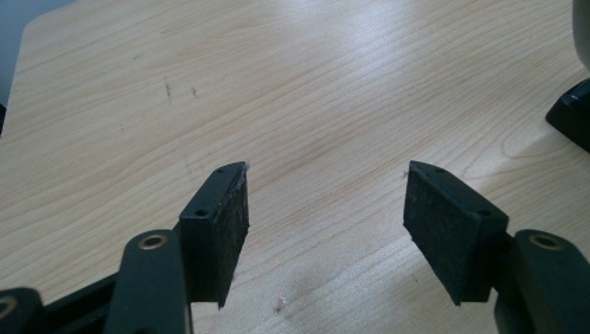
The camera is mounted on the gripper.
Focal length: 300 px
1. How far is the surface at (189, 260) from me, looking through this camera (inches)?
approximately 2.8 in
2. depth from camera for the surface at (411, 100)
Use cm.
approximately 19.6 cm
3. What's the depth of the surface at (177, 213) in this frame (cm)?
approximately 17.9 cm
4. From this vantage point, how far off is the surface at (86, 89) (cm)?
approximately 27.5 cm
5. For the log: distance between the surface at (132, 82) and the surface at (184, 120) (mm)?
approximately 84 mm
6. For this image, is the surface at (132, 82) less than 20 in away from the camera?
yes
